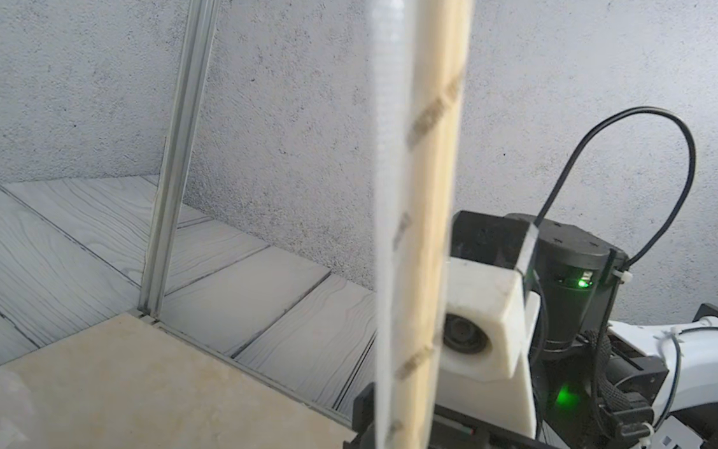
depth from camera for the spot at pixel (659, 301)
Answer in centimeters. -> ~60.7cm
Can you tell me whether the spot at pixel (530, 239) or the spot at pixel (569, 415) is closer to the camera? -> the spot at pixel (530, 239)
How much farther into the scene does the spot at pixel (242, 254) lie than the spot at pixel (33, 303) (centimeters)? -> ~15.6cm
